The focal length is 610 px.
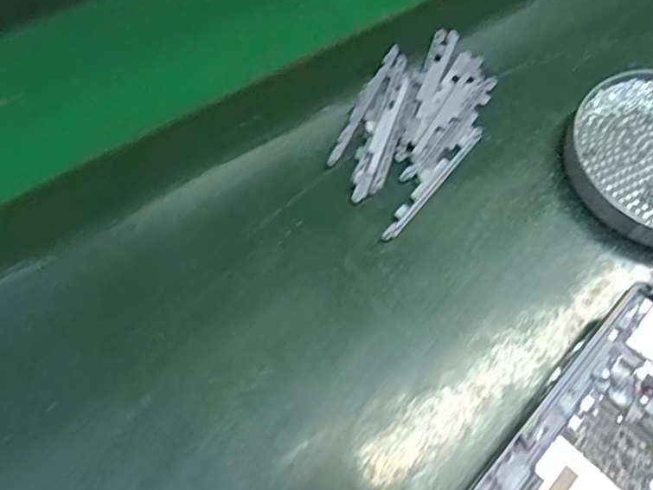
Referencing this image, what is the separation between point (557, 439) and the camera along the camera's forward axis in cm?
26.2

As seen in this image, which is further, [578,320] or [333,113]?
[333,113]

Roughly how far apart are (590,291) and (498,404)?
83 mm

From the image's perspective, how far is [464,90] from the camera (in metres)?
0.377

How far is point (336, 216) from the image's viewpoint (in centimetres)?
33.7

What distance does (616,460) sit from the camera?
260 mm

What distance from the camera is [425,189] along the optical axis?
344 millimetres

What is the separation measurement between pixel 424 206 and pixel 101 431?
0.231 meters

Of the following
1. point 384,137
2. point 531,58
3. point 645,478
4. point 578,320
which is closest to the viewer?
point 645,478

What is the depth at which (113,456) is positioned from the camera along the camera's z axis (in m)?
0.378

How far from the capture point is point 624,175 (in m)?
0.347

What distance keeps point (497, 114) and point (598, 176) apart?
0.072 m

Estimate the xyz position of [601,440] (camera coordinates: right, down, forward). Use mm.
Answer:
(120, 85, 263)

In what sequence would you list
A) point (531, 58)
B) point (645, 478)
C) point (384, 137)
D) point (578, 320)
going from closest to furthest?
1. point (645, 478)
2. point (578, 320)
3. point (384, 137)
4. point (531, 58)

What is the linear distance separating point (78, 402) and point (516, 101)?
0.321 metres

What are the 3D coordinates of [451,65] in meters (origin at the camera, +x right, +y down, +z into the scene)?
(0.079, -0.114, 0.380)

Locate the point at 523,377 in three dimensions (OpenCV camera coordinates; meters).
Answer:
(0.099, 0.066, 0.303)

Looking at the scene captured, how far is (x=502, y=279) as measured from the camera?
32.6 cm

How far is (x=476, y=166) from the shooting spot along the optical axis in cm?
35.9

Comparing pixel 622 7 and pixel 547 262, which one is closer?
pixel 547 262

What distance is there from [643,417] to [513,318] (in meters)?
0.075

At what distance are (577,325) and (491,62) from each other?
0.578ft
